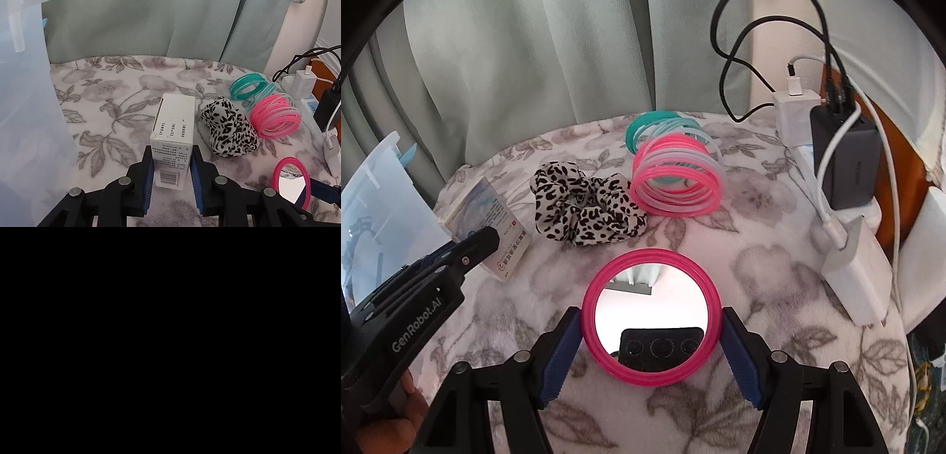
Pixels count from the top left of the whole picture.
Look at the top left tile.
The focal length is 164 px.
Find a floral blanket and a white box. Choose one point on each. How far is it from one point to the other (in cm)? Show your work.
Floral blanket: pixel (118, 95), depth ≈ 22.9 cm
White box: pixel (173, 135), depth ≈ 9.0 cm
Gap in the image plane ≈ 8.4 cm
Depth gap = 22.9 - 9.0 = 13.9 cm
Straight-line distance = sqrt(gap in the image plane^2 + depth gap^2) = sqrt(8.4^2 + 13.9^2) = 16.2 cm
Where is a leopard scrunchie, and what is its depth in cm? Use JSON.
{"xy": [229, 131], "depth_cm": 13.7}
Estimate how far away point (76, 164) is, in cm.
14.3
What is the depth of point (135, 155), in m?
0.161
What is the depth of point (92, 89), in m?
0.234
